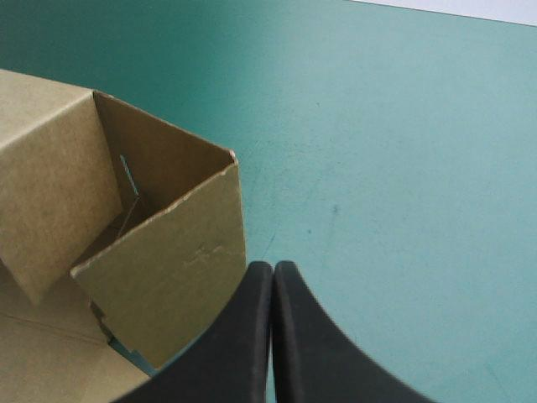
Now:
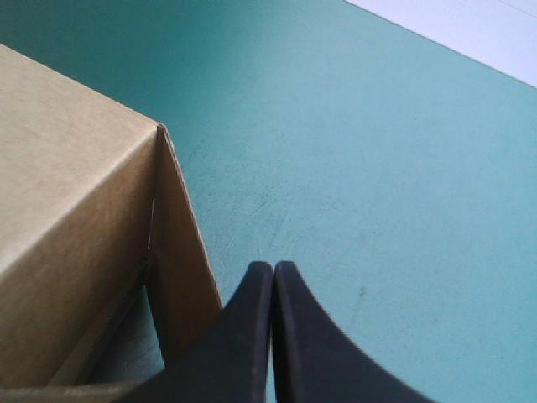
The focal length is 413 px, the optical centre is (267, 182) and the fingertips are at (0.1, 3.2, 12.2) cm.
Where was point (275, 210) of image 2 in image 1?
[252, 163]
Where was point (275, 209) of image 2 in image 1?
[252, 163]
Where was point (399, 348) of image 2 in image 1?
[374, 244]
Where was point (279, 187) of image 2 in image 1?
[252, 146]
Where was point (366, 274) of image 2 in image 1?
[337, 196]
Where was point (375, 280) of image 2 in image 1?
[345, 199]
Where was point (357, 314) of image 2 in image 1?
[334, 226]
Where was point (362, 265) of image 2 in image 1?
[333, 190]
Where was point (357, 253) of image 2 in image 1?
[327, 181]
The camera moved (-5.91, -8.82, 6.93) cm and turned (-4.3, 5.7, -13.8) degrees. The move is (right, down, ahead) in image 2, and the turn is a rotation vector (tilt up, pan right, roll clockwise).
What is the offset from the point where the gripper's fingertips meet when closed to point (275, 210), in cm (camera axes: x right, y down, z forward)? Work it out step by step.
In image 1: (252, 163)
Lens distortion: small
Without the rotation = (252, 163) rotated by (4.3, -5.7, 13.8) degrees = (220, 124)
Parallax in y = 124 - 210 = -86 px
Pixels from centre = 124 - 182 = -58 px
Depth = (focal length * move down - pixels from centre * move ahead) / parallax = (413 * (-8.82) - (-58) * 6.93) / (-86) = (-3642.66 - (-401.94)) / (-86) = -3240.72 / (-86) = 37.7 cm
Right of the camera = (x - centre x) * depth / focal length = (275 - 267) * 37.7 / 413 = 0.7 cm
Down from the camera = (y - centre y) * depth / focal length = (210 - 182) * 37.7 / 413 = 2.6 cm
From the fingertips = (right, down, depth) - fingertips = (0.7, 2.6, 37.7) - (0.1, 3.2, 12.2) = (0.6, -0.6, 25.5) cm
Between the fingers? no
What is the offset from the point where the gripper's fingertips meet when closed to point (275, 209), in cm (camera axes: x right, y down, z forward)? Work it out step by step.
In image 1: (252, 163)
Lens distortion: small
Without the rotation = (252, 163) rotated by (4.3, -5.7, 13.8) degrees = (220, 124)
Parallax in y = 124 - 209 = -85 px
Pixels from centre = 124 - 182 = -58 px
Depth = (focal length * move down - pixels from centre * move ahead) / parallax = (413 * (-8.82) - (-58) * 6.93) / (-85) = (-3642.66 - (-401.94)) / (-85) = -3240.72 / (-85) = 38.1 cm
Right of the camera = (x - centre x) * depth / focal length = (275 - 267) * 38.1 / 413 = 0.7 cm
Down from the camera = (y - centre y) * depth / focal length = (209 - 182) * 38.1 / 413 = 2.5 cm
From the fingertips = (right, down, depth) - fingertips = (0.7, 2.5, 38.1) - (0.1, 3.2, 12.2) = (0.6, -0.7, 25.9) cm
Between the fingers? no
